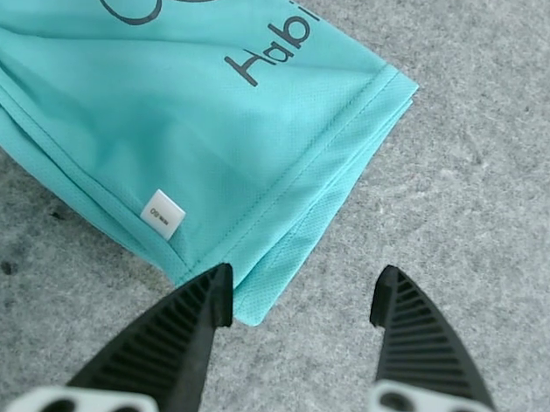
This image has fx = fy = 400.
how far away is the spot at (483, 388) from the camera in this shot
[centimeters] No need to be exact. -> It's about 8 centimeters away.
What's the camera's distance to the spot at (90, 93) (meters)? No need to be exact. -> Maybe 0.17 meters.
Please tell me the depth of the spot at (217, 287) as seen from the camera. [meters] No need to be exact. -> Depth: 0.11 meters.
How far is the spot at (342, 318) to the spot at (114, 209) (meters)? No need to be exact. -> Estimated: 0.11 meters.
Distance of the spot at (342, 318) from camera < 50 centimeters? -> yes
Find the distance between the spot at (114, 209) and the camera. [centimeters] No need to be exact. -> Approximately 16 centimeters.
